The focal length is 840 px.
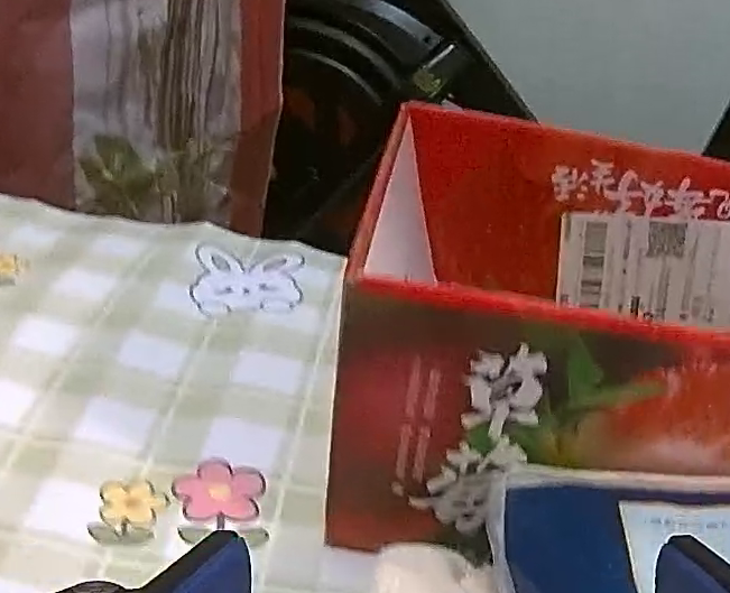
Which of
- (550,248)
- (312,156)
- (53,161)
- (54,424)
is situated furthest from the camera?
(312,156)

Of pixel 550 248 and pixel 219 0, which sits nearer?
pixel 550 248

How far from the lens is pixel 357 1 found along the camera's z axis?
1.097m

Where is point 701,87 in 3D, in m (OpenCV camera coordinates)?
(0.533, -0.343, 1.239)

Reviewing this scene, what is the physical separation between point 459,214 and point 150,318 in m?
0.196

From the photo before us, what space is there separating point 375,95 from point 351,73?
0.046m

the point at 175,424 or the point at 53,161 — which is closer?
the point at 175,424

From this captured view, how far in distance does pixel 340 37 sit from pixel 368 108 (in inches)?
4.24

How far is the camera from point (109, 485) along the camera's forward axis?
363 millimetres

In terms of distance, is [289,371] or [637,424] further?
[289,371]

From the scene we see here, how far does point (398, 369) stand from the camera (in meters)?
0.299

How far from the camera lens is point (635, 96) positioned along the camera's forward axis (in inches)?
50.45

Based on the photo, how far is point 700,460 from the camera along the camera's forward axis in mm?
298

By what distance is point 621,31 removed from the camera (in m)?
1.244

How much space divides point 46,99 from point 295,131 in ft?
1.755

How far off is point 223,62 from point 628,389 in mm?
791

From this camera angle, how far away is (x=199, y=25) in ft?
2.939

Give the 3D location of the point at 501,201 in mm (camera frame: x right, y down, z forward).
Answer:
(82, -58, 497)

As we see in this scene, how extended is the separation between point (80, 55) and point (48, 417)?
460 millimetres

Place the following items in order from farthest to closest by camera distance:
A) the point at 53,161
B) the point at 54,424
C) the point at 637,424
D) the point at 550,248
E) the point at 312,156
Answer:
the point at 312,156 → the point at 53,161 → the point at 550,248 → the point at 54,424 → the point at 637,424

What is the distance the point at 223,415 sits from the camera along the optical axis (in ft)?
1.369

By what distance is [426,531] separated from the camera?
0.333m

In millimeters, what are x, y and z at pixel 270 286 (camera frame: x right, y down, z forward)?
(-61, -7, 537)
